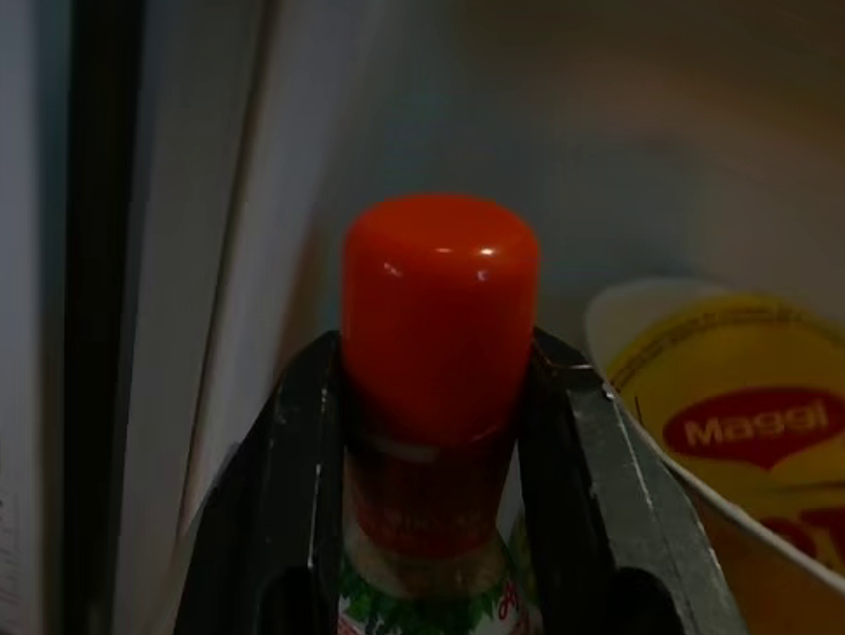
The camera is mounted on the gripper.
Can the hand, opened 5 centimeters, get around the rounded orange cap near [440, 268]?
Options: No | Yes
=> Yes
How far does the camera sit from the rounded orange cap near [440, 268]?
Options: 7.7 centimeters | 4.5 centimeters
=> 7.7 centimeters
